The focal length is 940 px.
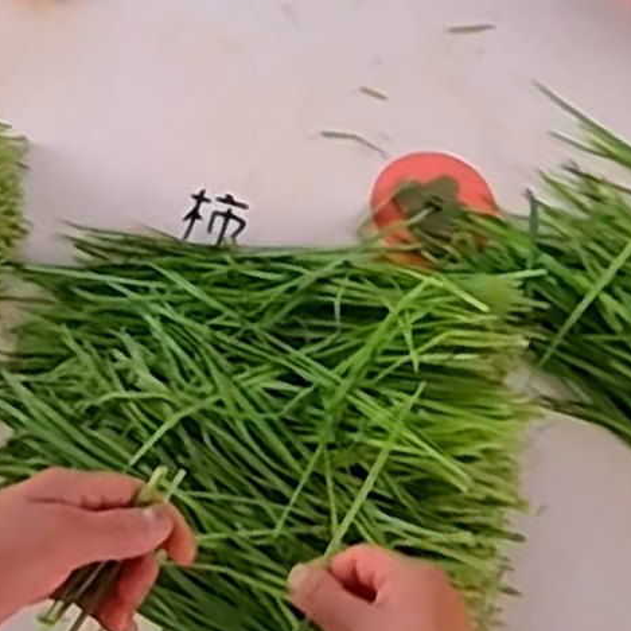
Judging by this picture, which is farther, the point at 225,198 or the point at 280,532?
the point at 225,198

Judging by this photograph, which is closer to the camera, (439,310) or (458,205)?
(439,310)

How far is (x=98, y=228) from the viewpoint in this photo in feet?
2.285

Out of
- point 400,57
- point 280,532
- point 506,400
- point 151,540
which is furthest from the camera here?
point 400,57

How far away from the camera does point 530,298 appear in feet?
2.265

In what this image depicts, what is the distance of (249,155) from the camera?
74.6 centimetres

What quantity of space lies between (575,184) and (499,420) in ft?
0.797

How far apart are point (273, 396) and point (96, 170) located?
0.814 feet

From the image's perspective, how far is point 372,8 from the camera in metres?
0.816

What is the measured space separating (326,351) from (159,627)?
7.92 inches

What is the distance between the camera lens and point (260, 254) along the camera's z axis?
2.269 feet

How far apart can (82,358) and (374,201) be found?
0.851ft

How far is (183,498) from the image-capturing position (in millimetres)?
579

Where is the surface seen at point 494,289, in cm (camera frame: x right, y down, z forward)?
(12.2, -1.9, 67.5)

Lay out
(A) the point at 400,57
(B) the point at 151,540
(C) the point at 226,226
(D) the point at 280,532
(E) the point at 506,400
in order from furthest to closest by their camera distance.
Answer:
(A) the point at 400,57, (C) the point at 226,226, (E) the point at 506,400, (D) the point at 280,532, (B) the point at 151,540

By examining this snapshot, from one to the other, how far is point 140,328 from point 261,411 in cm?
10.6

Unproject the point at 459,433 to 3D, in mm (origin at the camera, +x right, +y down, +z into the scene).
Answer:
(84, 69, 589)

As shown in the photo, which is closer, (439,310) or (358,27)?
(439,310)

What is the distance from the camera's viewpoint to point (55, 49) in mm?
758

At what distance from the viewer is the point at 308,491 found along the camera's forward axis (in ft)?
1.894

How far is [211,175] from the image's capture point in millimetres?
734

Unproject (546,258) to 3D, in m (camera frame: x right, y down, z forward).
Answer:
(0.161, -0.041, 0.690)

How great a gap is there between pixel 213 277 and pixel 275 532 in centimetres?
18.7
